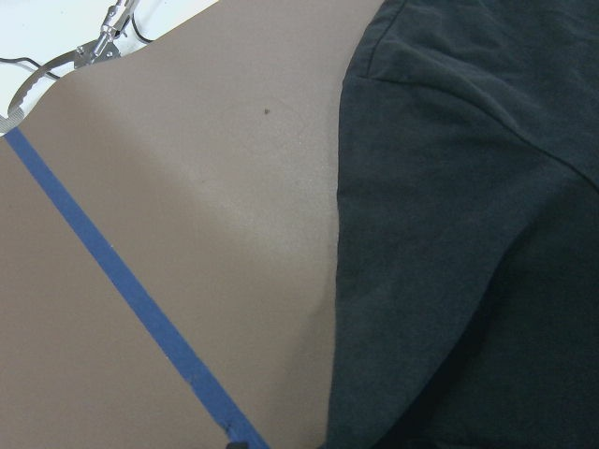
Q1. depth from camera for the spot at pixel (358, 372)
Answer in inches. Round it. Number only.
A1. 7

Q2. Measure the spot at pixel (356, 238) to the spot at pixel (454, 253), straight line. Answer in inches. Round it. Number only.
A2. 2

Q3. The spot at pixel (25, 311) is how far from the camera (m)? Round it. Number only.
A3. 0.21

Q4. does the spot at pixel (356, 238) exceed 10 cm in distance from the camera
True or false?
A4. true

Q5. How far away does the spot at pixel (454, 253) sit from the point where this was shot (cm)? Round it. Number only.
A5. 19

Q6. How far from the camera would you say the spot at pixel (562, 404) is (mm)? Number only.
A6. 159

